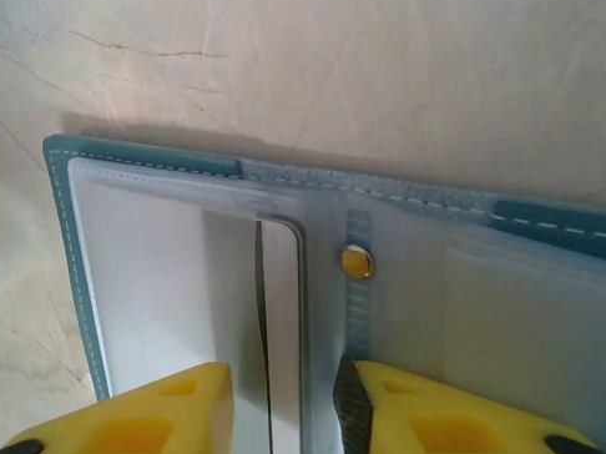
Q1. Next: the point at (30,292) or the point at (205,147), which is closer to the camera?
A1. the point at (205,147)

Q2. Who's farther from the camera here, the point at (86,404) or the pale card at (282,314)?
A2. the point at (86,404)

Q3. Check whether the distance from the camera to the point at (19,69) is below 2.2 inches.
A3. no

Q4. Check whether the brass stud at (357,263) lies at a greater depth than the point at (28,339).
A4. no

